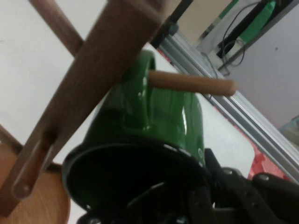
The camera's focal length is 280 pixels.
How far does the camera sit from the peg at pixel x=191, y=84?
5.4 inches.
